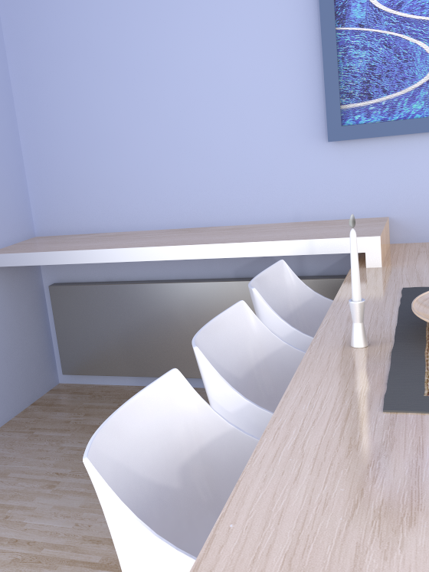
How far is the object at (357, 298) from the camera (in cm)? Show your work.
Endpoints: (353, 216), (359, 348)
Physical size ≈ 34.0 cm
Size in pixels = √((359 - 353)² + (348 - 216)²) = 132 px
Focal length ≈ 680 px
Depth = focal length · physical size / size in pixels = 680 · 34.0 / 132 = 175.2 cm
